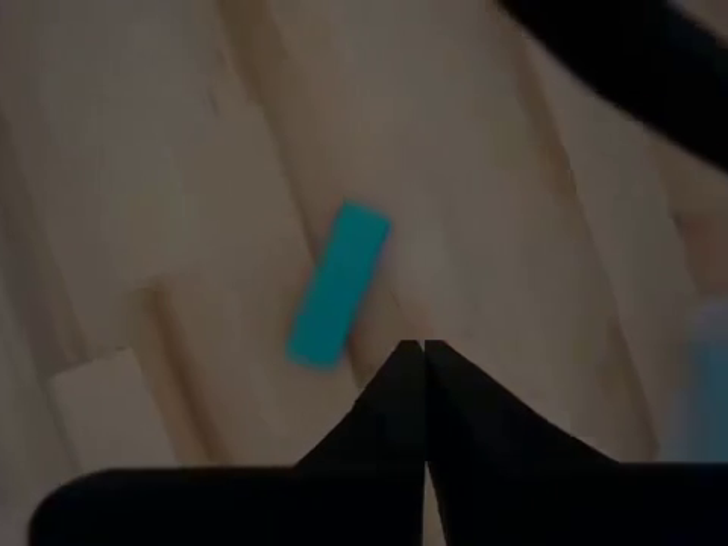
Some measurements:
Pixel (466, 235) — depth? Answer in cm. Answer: 24.2
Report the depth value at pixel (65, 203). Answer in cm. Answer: 23.1
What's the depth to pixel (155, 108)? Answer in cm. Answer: 23.4
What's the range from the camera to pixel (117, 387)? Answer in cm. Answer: 23.1
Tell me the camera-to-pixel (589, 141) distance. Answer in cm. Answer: 24.7
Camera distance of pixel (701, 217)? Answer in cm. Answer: 25.0
